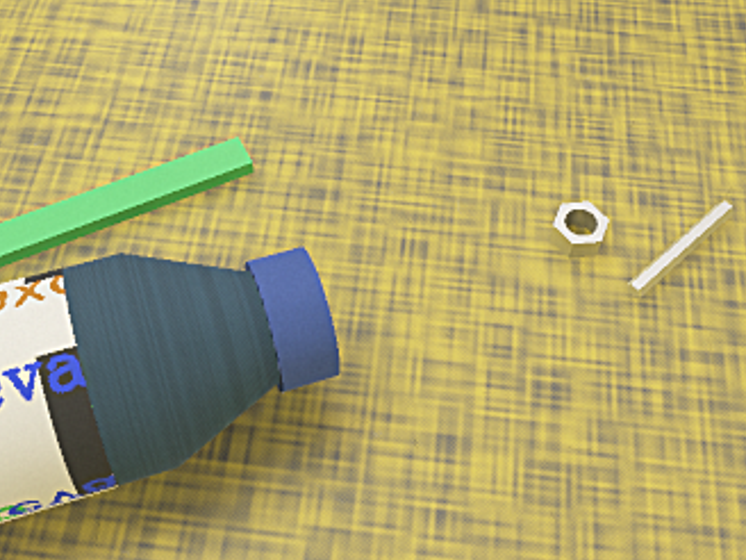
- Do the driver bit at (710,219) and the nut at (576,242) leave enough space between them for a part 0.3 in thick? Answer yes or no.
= yes
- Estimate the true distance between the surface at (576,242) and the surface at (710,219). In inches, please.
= 1.5
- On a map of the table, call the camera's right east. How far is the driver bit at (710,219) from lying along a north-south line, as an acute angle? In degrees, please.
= 44
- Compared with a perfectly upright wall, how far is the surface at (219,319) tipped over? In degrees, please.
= 61
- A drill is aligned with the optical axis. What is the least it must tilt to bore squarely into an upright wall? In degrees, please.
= 57
